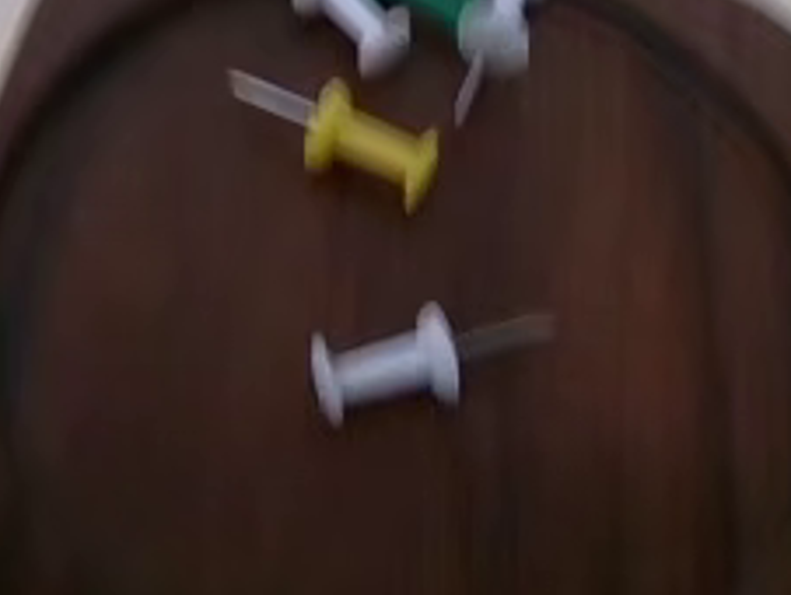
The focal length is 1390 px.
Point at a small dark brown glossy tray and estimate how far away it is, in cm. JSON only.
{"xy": [589, 593], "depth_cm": 13.0}
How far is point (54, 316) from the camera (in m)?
0.14
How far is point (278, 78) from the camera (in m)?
0.17
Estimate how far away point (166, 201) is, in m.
0.15
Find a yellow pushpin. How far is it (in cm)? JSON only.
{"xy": [341, 131], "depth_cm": 16.0}
